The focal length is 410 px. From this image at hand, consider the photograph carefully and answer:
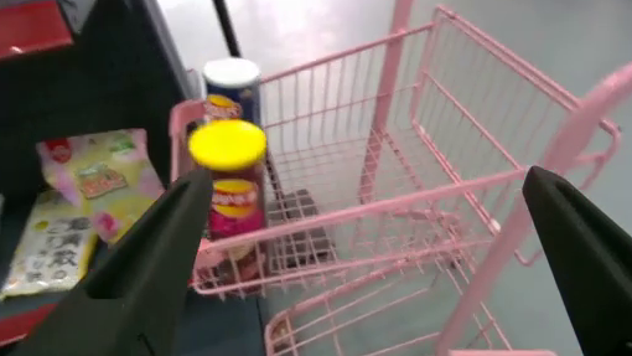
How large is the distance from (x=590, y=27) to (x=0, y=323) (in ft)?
9.46

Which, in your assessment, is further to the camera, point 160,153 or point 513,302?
point 513,302

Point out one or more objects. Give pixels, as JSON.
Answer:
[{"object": "pink wire shopping cart", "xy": [485, 189]}]

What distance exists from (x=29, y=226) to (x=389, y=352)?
33.06 inches

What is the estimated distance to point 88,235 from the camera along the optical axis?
0.72 m

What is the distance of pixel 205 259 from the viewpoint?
1.332 ft

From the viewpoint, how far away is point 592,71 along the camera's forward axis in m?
2.04

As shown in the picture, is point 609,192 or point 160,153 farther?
point 609,192

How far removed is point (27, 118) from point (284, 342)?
726 millimetres

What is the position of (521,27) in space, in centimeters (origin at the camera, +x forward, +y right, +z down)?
(240.7, 122.3, -89.3)

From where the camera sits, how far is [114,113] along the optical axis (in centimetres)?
79.4

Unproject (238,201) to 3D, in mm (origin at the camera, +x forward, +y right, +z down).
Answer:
(380, -72, 23)

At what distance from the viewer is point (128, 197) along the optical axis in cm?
65.7

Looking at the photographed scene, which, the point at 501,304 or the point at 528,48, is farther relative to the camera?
the point at 528,48

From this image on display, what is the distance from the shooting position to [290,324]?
3.403ft

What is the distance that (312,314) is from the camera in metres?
1.10

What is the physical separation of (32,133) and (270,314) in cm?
71.9

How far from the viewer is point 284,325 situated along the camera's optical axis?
1.02 metres
